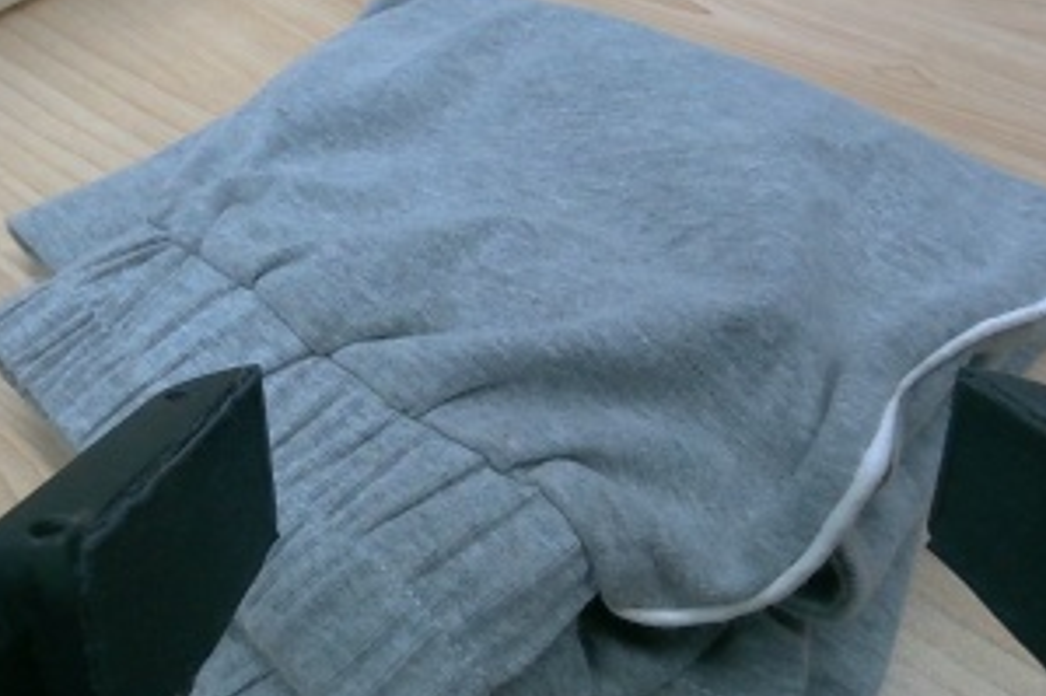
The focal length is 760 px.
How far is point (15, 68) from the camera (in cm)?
27.7
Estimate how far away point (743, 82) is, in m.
0.182
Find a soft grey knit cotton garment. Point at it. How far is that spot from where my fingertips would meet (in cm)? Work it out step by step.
Where the fingertips would meet: pixel (593, 393), depth ≈ 11.2 cm
Soft grey knit cotton garment: pixel (610, 285), depth ≈ 14.5 cm
Ahead = object depth - fingertip depth = 14.5 - 11.2 = 3.3 cm
Right of the fingertips ≈ 0.6 cm
Down from the fingertips ≈ -1.9 cm
Total distance = √(ahead² + right² + down²) = √(3.3² + 0.6² + (-1.9)²) = 3.9 cm
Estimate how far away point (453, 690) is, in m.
0.106
